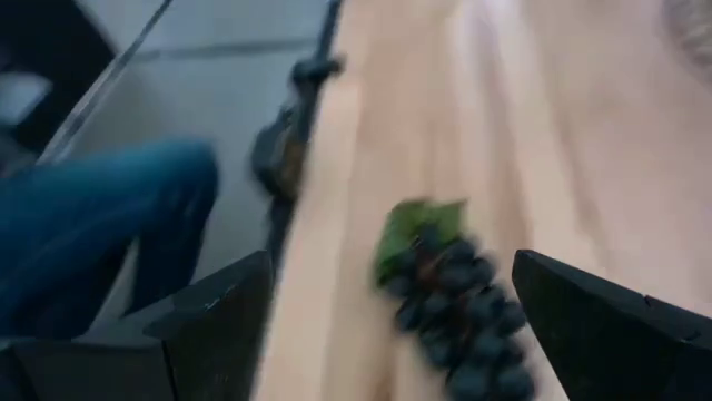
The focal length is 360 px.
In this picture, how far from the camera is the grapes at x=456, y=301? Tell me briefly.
Depth: 20.6 centimeters.

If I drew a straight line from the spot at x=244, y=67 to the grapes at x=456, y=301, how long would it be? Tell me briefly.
190.2 centimeters

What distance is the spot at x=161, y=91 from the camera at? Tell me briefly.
Close to 184.3 centimeters.

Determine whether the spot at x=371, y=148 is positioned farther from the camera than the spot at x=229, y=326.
Yep

